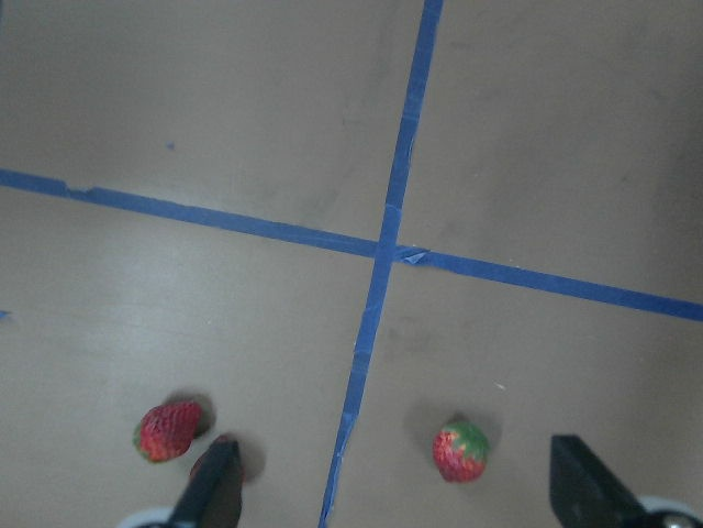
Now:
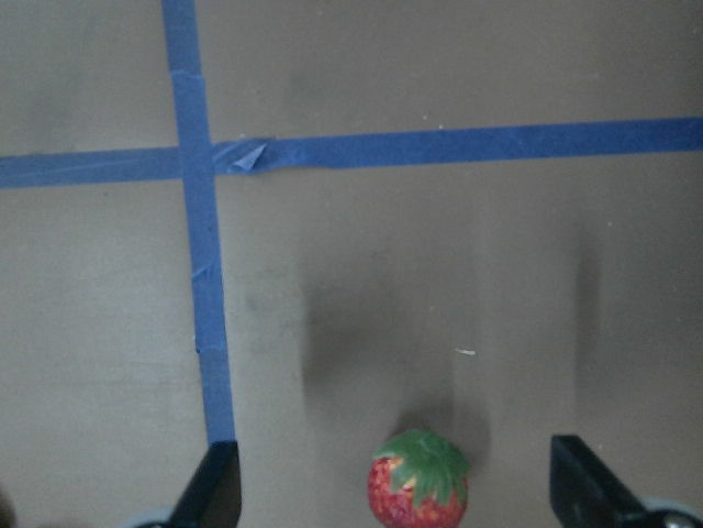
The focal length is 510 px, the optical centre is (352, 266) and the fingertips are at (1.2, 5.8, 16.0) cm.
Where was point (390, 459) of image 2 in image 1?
[451, 433]
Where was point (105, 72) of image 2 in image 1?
[351, 195]
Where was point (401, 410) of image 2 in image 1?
[457, 409]
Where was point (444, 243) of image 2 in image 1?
[504, 327]
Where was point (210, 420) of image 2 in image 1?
[349, 391]
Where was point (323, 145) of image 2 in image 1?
[454, 260]
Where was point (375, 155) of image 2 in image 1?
[479, 272]
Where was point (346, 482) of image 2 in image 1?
[415, 443]
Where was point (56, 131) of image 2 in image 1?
[314, 218]
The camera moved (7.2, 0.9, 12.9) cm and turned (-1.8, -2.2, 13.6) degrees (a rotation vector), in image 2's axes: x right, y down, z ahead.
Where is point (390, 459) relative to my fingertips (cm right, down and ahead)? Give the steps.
Match in image 1: (451, 433)
Lens distortion: small
With the camera's turn undone = (451, 433) rotated by (1.8, 2.2, -13.6) degrees = (505, 387)
Parallax in x = 505 − 390 = 115 px
Pixels from centre = 505 − 352 = 153 px
Depth = (focal length × move right − pixels from centre × move ahead) ÷ parallax = (510 × 7.2 − 153 × 12.9) ÷ 115 = (3672 − 1973.7) ÷ 115 = 1698.3 ÷ 115 = 14.8 cm
Right of the camera = (x − centre x) × depth ÷ focal length = (390 − 352) × 14.8 ÷ 510 = 1.1 cm
Down from the camera = (y − centre y) × depth ÷ focal length = (459 − 266) × 14.8 ÷ 510 = 5.6 cm
From the fingertips = (right, down, depth) − fingertips = (1.1, 5.6, 14.8) − (1.2, 5.8, 16.0) = (-0.1, -0.2, -1.2) cm
Would closing now pinch that exact spot? yes
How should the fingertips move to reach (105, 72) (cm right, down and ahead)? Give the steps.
Match in image 1: (351, 195)
Lens distortion: small
With the camera's turn undone = (351, 195) rotated by (1.8, 2.2, -13.6) degrees = (352, 179)
Parallax in x = 352 − 105 = 247 px
Pixels from centre = 352 − 352 = 0 px
Depth = (focal length × move right − pixels from centre × move ahead) ÷ parallax = (510 × 7.2 − 0 × 12.9) ÷ 247 = (3672 − 0) ÷ 247 = 3672 ÷ 247 = 14.9 cm
Right of the camera = (x − centre x) × depth ÷ focal length = (105 − 352) × 14.9 ÷ 510 = -7.2 cm
Down from the camera = (y − centre y) × depth ÷ focal length = (72 − 266) × 14.9 ÷ 510 = -5.7 cm
From the fingertips = (right, down, depth) − fingertips = (-7.2, -5.7, 14.9) − (1.2, 5.8, 16.0) = (-8.4, -11.5, -1.1) cm
Would closing now pinch that exact spot? no
